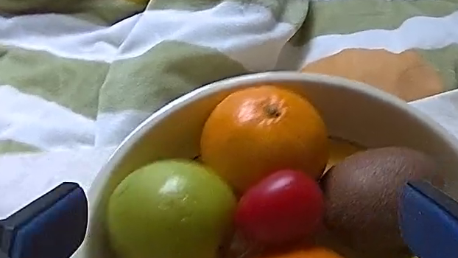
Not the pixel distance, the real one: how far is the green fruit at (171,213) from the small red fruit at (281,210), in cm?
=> approx. 4.1 cm
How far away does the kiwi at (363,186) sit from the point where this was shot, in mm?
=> approx. 224 mm
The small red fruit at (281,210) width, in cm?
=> approx. 3.5 cm
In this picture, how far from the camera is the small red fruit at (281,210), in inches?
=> approx. 7.9 in
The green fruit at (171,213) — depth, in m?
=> approx. 0.199 m
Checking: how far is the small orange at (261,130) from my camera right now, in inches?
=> approx. 9.0 in
